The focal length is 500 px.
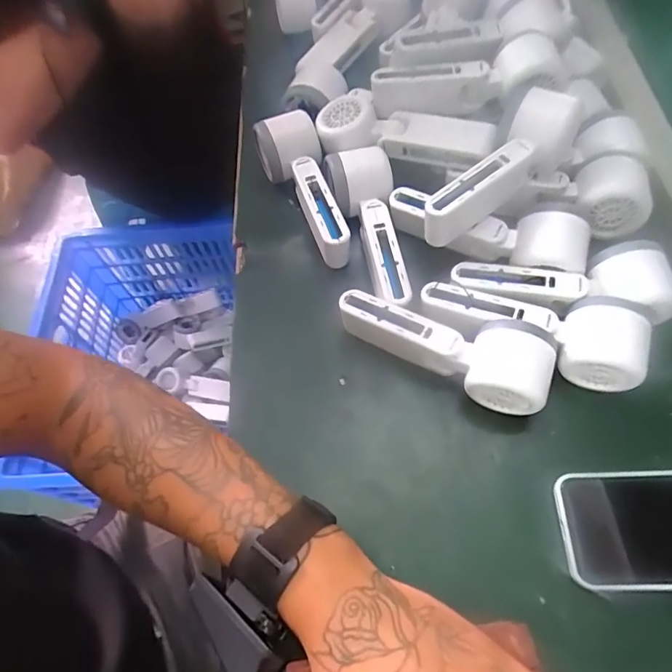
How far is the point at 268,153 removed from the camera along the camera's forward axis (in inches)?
17.97

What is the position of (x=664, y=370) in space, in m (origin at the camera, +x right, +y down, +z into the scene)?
(0.258, 0.027, 0.390)

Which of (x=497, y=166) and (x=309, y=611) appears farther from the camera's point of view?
(x=497, y=166)

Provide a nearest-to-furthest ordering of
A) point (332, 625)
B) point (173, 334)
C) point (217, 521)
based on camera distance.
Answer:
point (332, 625) < point (217, 521) < point (173, 334)

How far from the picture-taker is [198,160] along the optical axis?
90.3 centimetres

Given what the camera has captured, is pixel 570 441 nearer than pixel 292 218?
Yes

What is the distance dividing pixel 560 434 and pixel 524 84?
0.280 meters

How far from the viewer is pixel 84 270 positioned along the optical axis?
94.1 centimetres

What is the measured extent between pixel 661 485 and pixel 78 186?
1375 mm

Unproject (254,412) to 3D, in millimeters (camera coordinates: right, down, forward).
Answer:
(-72, 67, 436)

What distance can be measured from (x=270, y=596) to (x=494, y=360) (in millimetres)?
209

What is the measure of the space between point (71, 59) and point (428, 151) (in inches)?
18.14

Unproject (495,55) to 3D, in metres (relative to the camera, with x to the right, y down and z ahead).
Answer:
(0.139, -0.244, 0.434)

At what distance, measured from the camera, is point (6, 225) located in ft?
4.423

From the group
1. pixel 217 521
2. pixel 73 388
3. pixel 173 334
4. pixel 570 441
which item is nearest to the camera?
pixel 217 521

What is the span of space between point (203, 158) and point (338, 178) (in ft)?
1.798

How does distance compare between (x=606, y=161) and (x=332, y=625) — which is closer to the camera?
(x=332, y=625)

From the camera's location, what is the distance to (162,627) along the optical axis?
1.459ft

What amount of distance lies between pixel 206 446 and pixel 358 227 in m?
0.244

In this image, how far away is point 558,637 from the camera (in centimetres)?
31.8

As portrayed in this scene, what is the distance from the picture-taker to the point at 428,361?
386mm

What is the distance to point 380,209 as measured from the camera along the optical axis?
1.385 ft

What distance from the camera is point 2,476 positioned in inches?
27.42
